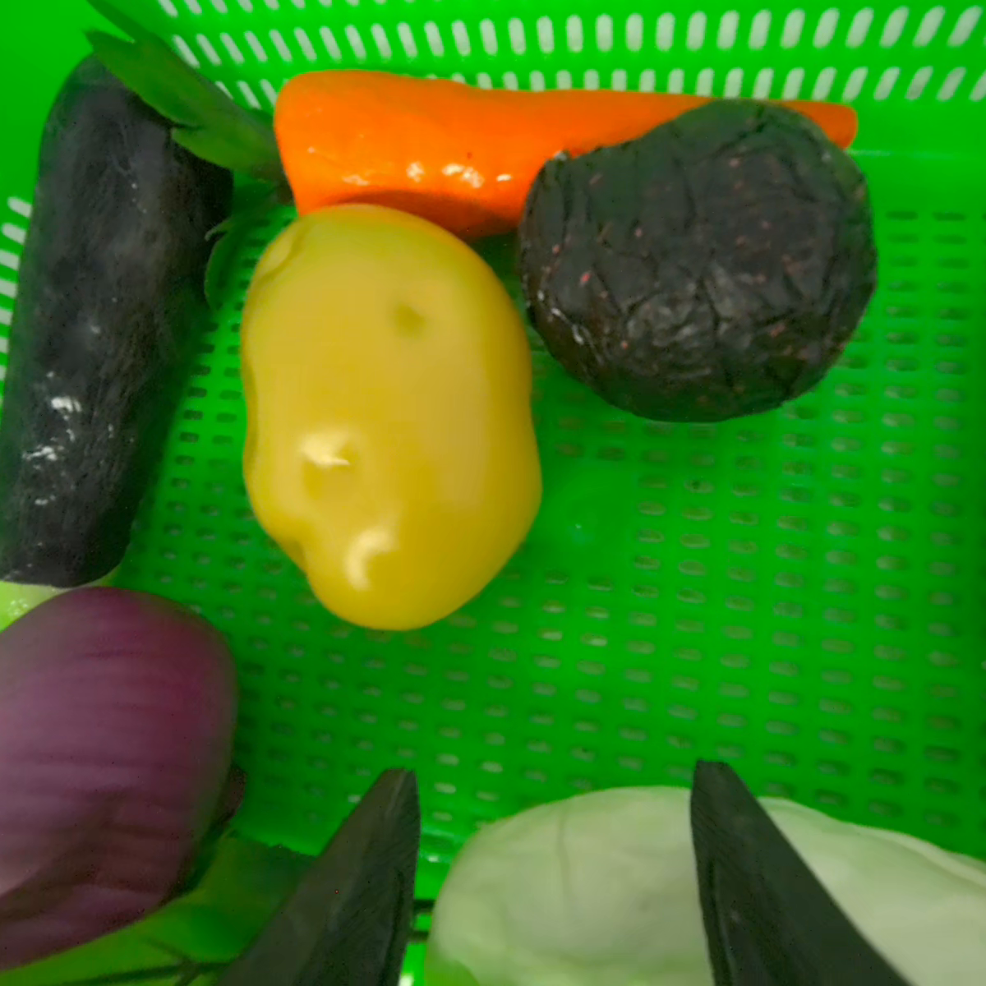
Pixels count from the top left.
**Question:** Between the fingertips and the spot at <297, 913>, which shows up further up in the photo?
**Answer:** the fingertips

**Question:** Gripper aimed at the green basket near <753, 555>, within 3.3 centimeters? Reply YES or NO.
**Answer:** NO

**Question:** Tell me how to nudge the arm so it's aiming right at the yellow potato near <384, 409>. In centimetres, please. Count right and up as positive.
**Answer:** [-3.2, 4.8]

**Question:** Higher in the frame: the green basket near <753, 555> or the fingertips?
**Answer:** the green basket near <753, 555>

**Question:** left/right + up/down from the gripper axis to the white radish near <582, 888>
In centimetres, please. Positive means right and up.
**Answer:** [0.7, -2.4]

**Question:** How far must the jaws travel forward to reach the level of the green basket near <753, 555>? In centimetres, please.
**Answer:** 5.7

